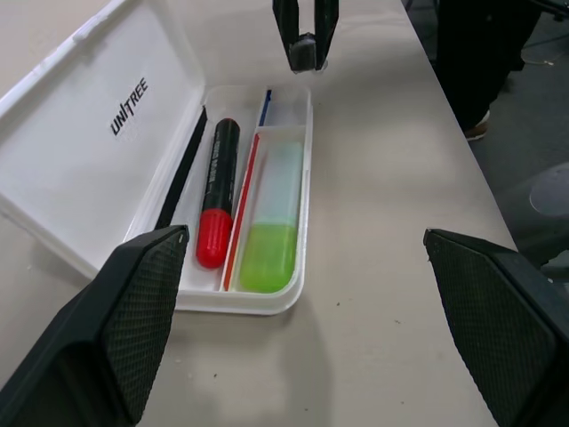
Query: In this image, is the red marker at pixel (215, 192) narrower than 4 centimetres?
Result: yes
